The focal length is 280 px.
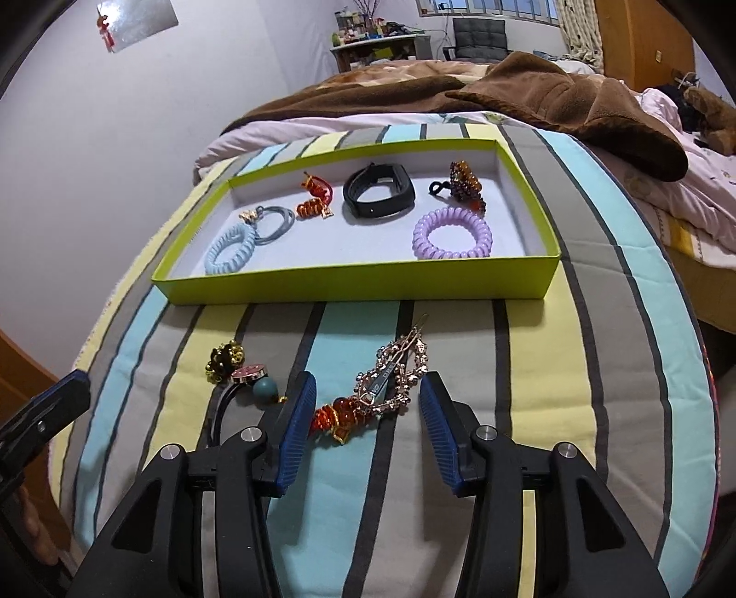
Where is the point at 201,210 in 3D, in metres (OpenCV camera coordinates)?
(-0.163, -0.097, 0.234)

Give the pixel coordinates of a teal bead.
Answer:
[266,390]

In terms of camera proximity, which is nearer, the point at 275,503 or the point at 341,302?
the point at 275,503

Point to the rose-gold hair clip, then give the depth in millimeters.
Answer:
(398, 368), 132 millimeters

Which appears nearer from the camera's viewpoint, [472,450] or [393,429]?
[472,450]

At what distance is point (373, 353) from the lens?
142 millimetres

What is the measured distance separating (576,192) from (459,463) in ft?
0.811

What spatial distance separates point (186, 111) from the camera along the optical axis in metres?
0.913

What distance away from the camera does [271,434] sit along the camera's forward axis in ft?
0.256

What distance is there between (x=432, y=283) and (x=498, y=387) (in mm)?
61

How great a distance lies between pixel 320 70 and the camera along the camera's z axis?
1.599 metres

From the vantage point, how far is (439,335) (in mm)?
140

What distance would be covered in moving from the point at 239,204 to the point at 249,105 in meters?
1.525

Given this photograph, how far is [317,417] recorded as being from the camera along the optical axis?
0.118m

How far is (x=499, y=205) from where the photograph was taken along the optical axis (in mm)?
189

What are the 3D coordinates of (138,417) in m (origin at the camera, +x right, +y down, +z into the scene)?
(-0.165, 0.079, 0.145)

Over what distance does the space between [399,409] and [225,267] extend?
6.53 inches

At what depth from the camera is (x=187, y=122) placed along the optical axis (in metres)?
0.949

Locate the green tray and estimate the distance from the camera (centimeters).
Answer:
(359, 281), 14.6 centimeters

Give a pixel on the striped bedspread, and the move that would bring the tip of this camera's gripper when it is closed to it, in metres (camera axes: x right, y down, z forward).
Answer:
(543, 368), offset (0.085, -0.008, -0.014)

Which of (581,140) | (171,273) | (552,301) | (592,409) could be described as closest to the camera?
(592,409)
